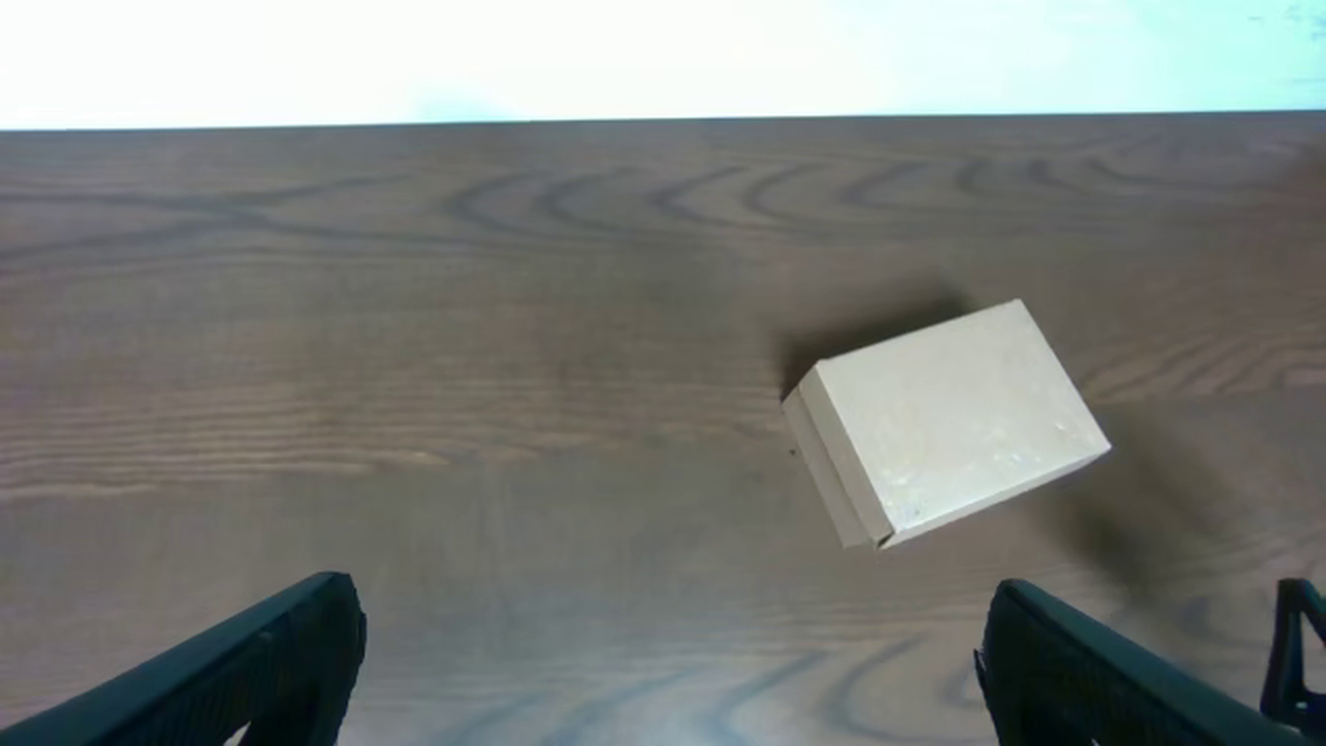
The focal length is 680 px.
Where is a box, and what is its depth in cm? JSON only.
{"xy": [941, 421], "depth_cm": 50.9}
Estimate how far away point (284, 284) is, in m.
0.60
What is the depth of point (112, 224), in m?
0.61
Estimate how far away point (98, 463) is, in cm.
52.7
